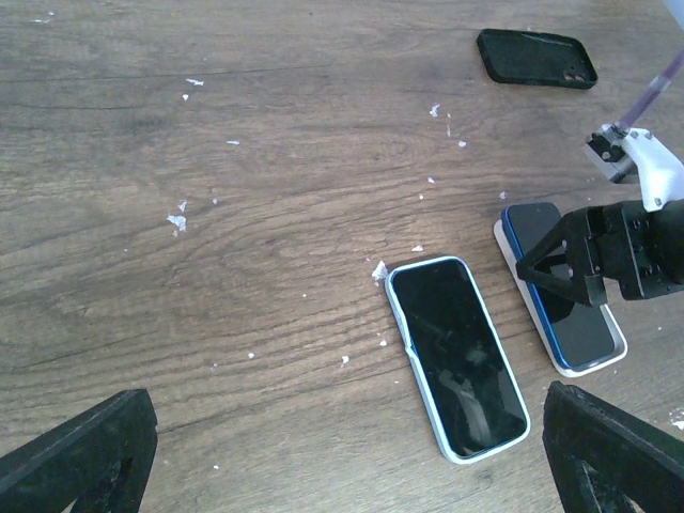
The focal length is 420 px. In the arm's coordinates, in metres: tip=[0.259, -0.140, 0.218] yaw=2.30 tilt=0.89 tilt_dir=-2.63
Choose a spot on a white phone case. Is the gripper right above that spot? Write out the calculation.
White phone case: at (433, 414)
Going straight down, the gripper lands at: (270, 437)
Error right in the picture ≈ 0.115 m
Error up in the picture ≈ 0.016 m
Picture right, in the arm's axes = (cos(yaw), sin(yaw)) = (cos(2.30), sin(2.30)) = (-0.666, 0.746)
Picture up, in the arm's axes = (-sin(yaw), cos(yaw)) = (-0.746, -0.666)
Move = error right × picture right + error up × picture up = 0.115 × (-0.666, 0.746) + 0.016 × (-0.746, -0.666) = (-0.089, 0.075) m
Target = tip + move = (0.259, -0.140) + (-0.089, 0.075) = (0.170, -0.065) m
Length of the move = √((-0.089)² + 0.075²) = 0.116 m
Lined up (within 0.02 m)? 0.116 ≥ 0.02, so no
